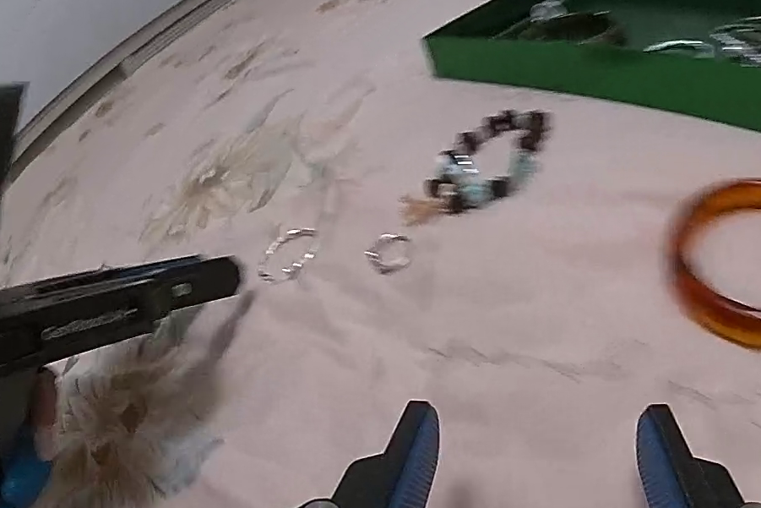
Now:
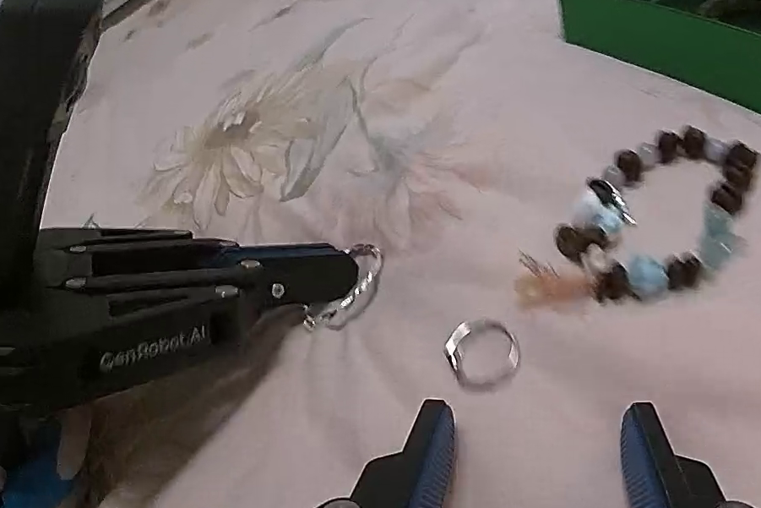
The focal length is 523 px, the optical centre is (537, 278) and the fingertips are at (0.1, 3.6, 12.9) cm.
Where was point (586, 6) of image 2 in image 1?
[446, 49]
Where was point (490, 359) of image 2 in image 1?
[396, 255]
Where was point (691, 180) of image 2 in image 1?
[509, 139]
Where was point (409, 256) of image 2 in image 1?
[338, 217]
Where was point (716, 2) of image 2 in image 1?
[539, 25]
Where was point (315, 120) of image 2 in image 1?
[268, 161]
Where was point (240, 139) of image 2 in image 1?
[216, 184]
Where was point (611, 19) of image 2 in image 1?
[464, 56]
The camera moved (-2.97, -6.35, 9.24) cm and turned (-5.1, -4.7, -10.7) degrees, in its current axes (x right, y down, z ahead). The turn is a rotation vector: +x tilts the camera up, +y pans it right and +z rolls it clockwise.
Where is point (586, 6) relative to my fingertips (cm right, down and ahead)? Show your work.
Match in image 1: (446, 49)
Lens distortion: too large to triangulate
Depth ≈ 23.2 cm
Right of the camera ≈ 2.4 cm
Down from the camera ≈ -13.4 cm
From the fingertips = (right, down, depth) - fingertips = (2.4, -13.4, 23.2) - (0.1, 3.6, 12.9) = (2.3, -17.0, 10.3) cm
Between the fingers? no
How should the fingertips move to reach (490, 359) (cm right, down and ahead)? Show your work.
Match in image 1: (396, 255)
Lens distortion: small
Without the rotation = (396, 255) rotated by (5.1, 4.7, 10.7) degrees = (451, 187)
Shift in y = 187 - 359 = -172 px
Pixels from centre = 187 - 278 = -91 px
Depth = (focal length * move down - pixels from centre * move ahead) / shift = (523 * (-6.35) - (-91) * 9.24) / (-172) = (-3321.05 - (-840.84)) / (-172) = -2480.21 / (-172) = 14.4 cm
Right of the camera = (x - centre x) * depth / focal length = (490 - 537) * 14.4 / 523 = -1.3 cm
Down from the camera = (y - centre y) * depth / focal length = (359 - 278) * 14.4 / 523 = 2.2 cm
From the fingertips = (right, down, depth) - fingertips = (-1.3, 2.2, 14.4) - (0.1, 3.6, 12.9) = (-1.4, -1.4, 1.5) cm
Between the fingers? no
